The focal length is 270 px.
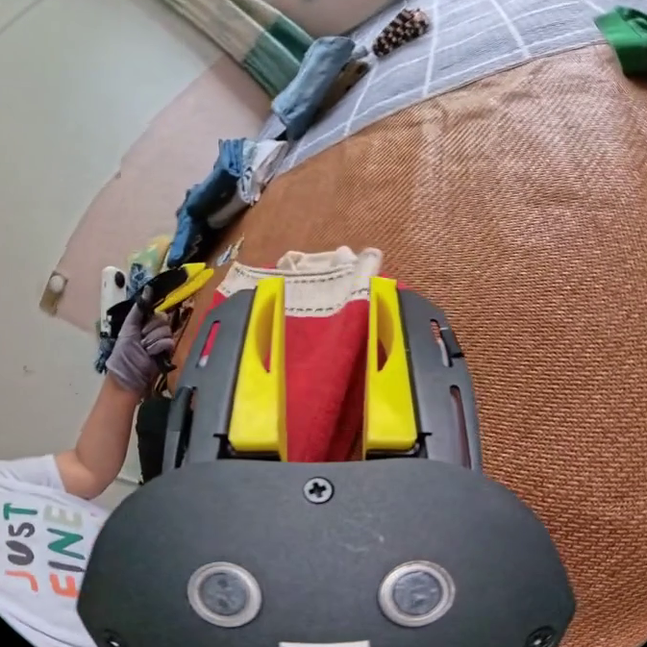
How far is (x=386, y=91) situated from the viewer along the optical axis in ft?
1.673

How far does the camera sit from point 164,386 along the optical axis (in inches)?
34.28

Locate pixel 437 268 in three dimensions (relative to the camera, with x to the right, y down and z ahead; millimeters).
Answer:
(127, -58, 279)

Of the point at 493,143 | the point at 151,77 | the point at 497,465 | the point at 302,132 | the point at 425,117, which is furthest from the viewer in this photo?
the point at 151,77

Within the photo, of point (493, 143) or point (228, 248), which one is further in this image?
point (228, 248)

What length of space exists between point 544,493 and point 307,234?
1.700ft

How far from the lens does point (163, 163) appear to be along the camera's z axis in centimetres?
134.7

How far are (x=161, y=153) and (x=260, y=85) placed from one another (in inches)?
41.09

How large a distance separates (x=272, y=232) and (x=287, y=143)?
415mm

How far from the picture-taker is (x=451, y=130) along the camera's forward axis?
0.326 meters

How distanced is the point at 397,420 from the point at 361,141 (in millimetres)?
603

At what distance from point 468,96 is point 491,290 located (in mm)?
373

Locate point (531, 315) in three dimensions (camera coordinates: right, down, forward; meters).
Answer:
(0.178, -0.001, 0.193)

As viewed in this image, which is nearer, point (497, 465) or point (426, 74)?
point (497, 465)

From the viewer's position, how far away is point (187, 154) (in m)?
1.419

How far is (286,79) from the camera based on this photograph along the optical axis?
146.9cm

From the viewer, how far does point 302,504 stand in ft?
0.156

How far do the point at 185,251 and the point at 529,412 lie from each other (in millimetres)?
1161

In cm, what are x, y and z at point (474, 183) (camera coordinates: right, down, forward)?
(18.9, -17.0, 27.5)

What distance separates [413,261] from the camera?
1.000 ft

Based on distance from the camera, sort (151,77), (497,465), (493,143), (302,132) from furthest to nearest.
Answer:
1. (151,77)
2. (302,132)
3. (493,143)
4. (497,465)

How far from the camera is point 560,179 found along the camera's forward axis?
19.0 cm

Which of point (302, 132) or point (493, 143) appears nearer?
point (493, 143)
